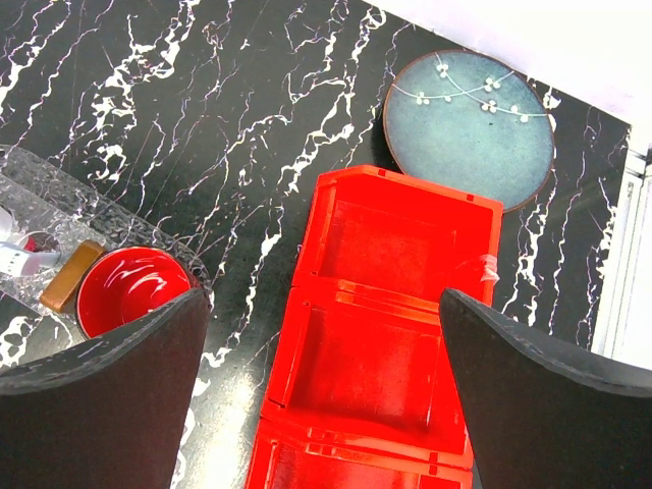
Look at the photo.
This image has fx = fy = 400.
between the spot at pixel 104,196 and the spot at pixel 174,401 which is further from camera
[a] the spot at pixel 104,196
[b] the spot at pixel 174,401
Answer:
[a] the spot at pixel 104,196
Which of the spot at pixel 187,305 and the spot at pixel 159,95 is at the greater distance from the camera?
[a] the spot at pixel 187,305
[b] the spot at pixel 159,95
Answer:
[b] the spot at pixel 159,95
In terms of depth, which comes first from the camera: the spot at pixel 206,453 or the spot at pixel 295,448?
[a] the spot at pixel 206,453
[b] the spot at pixel 295,448
Answer:
[b] the spot at pixel 295,448
